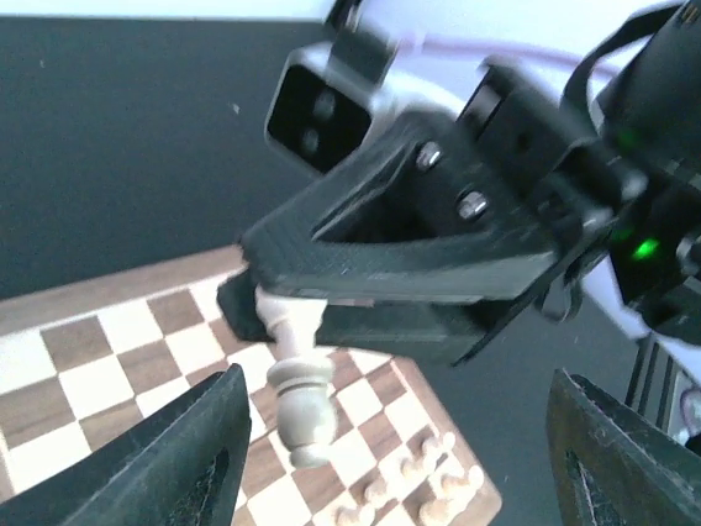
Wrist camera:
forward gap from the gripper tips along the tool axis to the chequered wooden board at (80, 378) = 5.5 inches.
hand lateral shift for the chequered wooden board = 7.3 inches to the left.
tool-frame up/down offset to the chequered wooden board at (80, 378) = 4.9 inches down.
